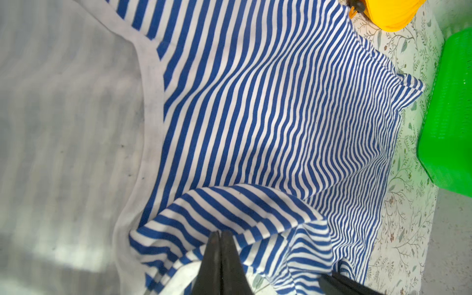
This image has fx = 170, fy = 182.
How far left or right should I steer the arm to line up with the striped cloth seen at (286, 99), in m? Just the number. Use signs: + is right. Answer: +0.059
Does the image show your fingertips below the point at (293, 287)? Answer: no
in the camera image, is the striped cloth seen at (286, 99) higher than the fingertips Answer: yes
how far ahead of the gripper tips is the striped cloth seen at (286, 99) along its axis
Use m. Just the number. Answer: 0.103
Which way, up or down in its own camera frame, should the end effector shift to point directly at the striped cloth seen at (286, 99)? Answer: up
